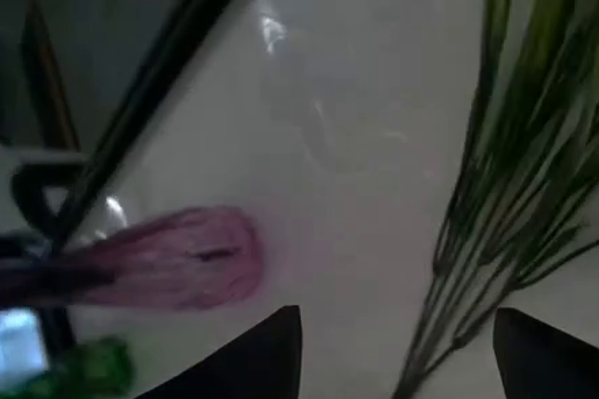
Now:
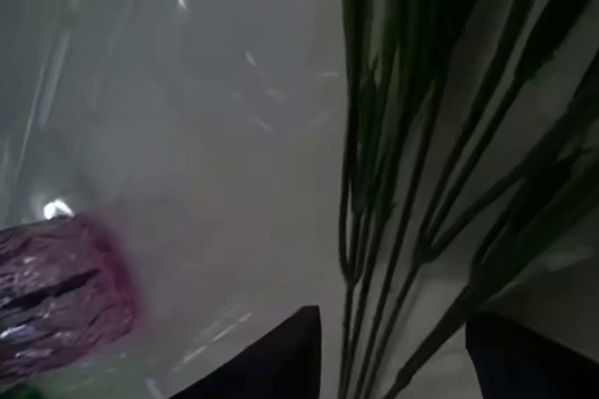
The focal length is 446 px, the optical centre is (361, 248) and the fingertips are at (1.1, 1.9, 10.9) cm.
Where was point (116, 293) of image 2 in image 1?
[251, 265]
